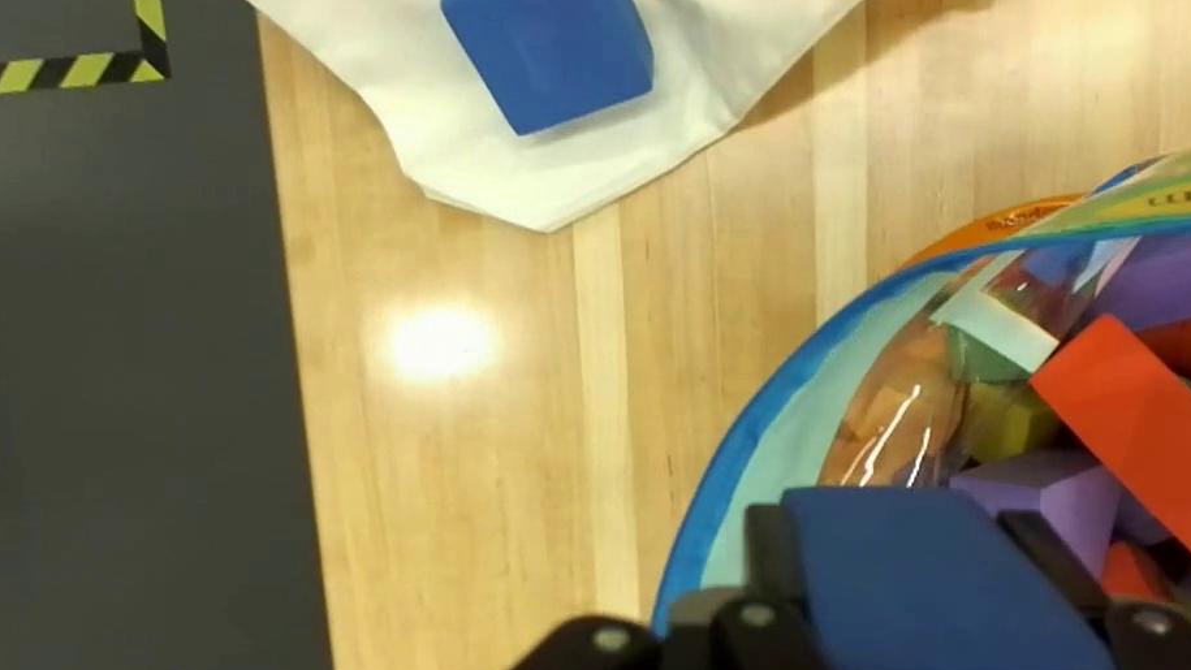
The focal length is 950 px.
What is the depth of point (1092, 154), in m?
0.466
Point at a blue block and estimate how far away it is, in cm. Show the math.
Pixel: (556, 48)
Edge pixels: (475, 67), (652, 67)
Size in the image = 652 - 475 = 177 px
Real size ≈ 8.4 cm
Distance from the camera = focal length * real size / size in the image = 950 * 8.4 / 177 = 45.1 cm
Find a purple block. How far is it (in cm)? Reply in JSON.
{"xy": [1187, 276], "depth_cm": 35.6}
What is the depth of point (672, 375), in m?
0.531
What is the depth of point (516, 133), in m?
0.484
